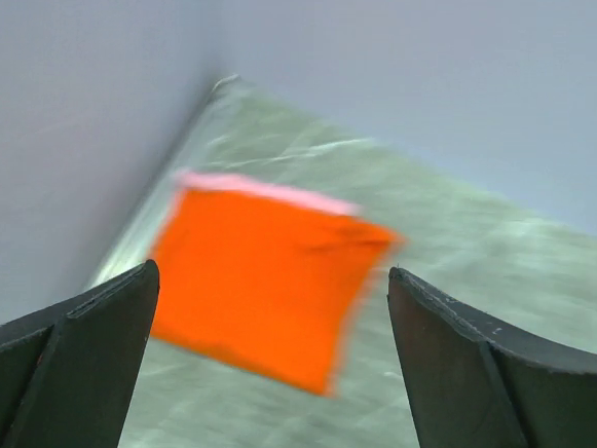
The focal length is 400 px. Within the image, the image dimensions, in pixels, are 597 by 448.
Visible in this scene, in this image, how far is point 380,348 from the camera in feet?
1.52

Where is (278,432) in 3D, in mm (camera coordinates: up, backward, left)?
(-220, -421, 21)

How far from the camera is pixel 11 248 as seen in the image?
34.3 cm

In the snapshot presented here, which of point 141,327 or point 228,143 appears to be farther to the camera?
point 228,143

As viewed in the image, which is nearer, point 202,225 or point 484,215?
point 202,225

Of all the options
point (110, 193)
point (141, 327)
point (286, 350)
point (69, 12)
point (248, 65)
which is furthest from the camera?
point (248, 65)

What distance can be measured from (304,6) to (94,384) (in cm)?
42.3

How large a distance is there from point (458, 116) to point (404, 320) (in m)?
0.39

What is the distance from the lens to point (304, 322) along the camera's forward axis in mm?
442

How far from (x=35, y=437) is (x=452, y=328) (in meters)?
0.09

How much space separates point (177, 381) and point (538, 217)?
19.88 inches

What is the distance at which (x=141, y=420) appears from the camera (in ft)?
1.35

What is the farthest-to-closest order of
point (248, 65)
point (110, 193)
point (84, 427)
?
point (248, 65)
point (110, 193)
point (84, 427)

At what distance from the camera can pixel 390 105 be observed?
489mm

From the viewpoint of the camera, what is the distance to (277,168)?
0.54 m

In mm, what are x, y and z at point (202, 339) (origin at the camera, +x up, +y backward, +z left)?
(-122, -422, 101)

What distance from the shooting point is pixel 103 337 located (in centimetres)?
10.4

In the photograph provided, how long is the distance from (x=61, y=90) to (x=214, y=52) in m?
0.26

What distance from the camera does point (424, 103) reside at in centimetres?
46.4

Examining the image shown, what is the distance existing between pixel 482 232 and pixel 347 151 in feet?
0.68

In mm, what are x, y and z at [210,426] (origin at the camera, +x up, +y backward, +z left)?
(-213, -416, 93)

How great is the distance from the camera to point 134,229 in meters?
0.50

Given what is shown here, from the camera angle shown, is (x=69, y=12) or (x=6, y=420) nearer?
(x=6, y=420)
